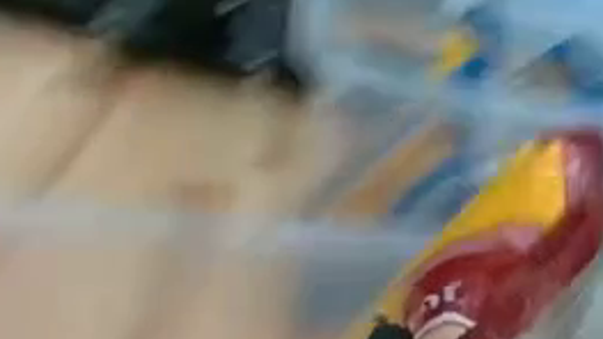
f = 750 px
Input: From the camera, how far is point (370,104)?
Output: Around 27.0 centimeters.
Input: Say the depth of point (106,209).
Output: Maybe 41.2 centimeters.
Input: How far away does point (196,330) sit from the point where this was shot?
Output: About 35.3 centimeters from the camera.
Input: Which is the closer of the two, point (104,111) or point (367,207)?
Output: Point (367,207) is nearer the lens.
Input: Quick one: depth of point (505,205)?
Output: 11.9 centimeters from the camera.
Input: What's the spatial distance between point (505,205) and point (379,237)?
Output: The distance is about 22.2 centimeters.
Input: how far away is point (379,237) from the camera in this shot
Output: Looks like 34.0 centimeters.
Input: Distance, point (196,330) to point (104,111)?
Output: Somewhere around 19.5 centimeters.
